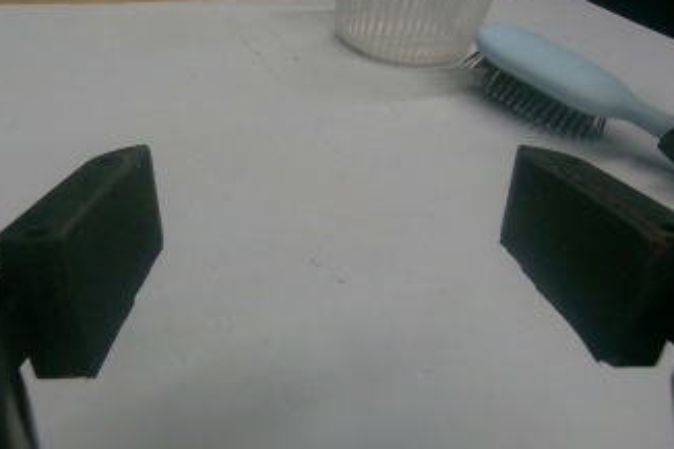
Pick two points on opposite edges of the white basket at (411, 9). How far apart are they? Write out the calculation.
Actual size ≈ 11.8 cm
Edges: (338, 9), (486, 9)
Size in the image = 486 - 338 = 148 px
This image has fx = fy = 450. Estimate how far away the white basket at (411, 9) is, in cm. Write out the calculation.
Distance from the camera = focal length · actual size / size in the image = 450 · 11.8 / 148 = 35.9 cm
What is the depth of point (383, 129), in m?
0.288
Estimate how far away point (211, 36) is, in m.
0.362
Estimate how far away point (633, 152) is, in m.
0.316
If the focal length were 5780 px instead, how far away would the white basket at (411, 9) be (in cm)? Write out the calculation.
Distance from the camera = focal length · actual size / size in the image = 5780 · 11.8 / 148 = 460.8 cm
